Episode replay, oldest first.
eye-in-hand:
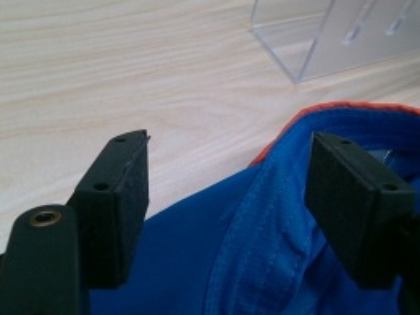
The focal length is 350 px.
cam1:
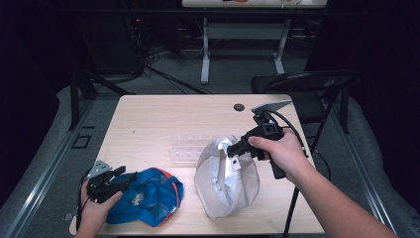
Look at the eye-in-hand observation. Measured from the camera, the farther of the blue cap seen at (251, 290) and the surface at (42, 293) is the blue cap seen at (251, 290).
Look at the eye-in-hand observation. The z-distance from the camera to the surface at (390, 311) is 12 centimeters.
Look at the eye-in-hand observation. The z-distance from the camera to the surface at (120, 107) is 20 centimeters.
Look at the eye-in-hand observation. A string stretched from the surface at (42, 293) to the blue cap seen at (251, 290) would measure 9 centimeters.
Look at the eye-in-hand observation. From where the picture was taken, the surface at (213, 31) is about 26 centimeters away.
